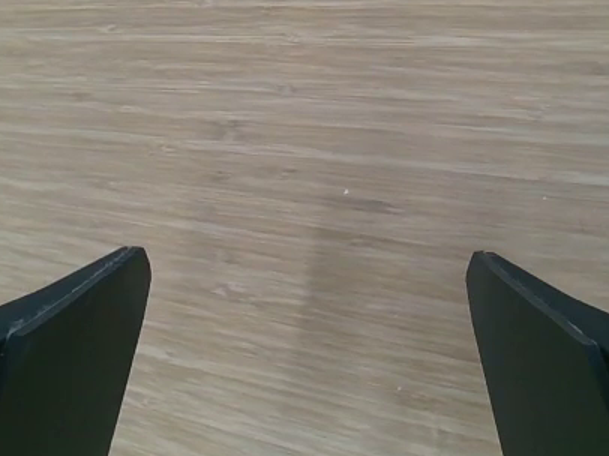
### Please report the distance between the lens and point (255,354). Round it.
Approximately 27 cm

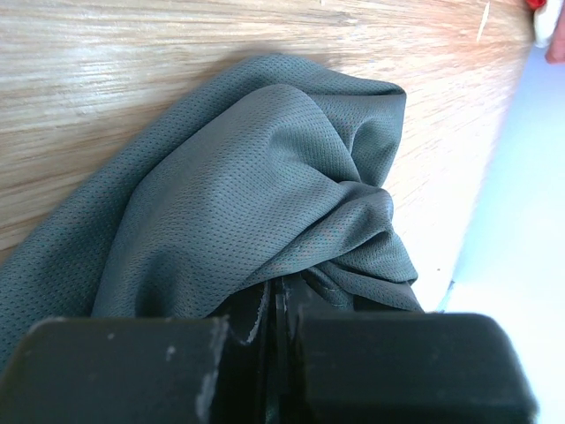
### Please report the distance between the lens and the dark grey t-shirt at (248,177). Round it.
Approximately 10 cm

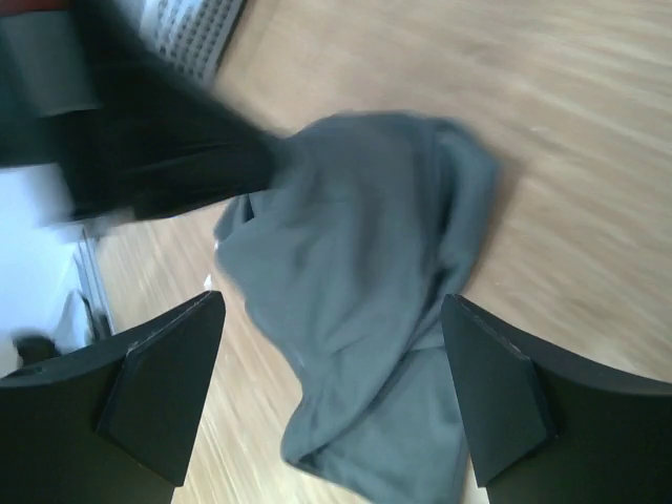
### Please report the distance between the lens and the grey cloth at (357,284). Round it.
Approximately 27 cm

